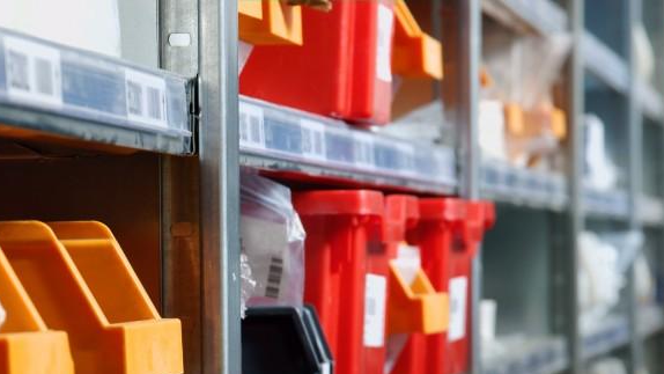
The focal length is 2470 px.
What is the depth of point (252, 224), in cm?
194.9
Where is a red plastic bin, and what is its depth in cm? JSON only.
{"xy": [348, 285], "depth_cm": 206.2}
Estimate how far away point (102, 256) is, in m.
1.590
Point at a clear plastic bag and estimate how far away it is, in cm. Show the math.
Location: (271, 243)
Edges: (260, 176), (279, 303)
Apparent size = √((279 - 260)² + (303 - 176)²) = 128 px
Physical size ≈ 10.3 cm
Depth = focal length · physical size / apparent size = 2470 · 10.3 / 128 = 198.8 cm
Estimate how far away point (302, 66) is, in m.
2.035
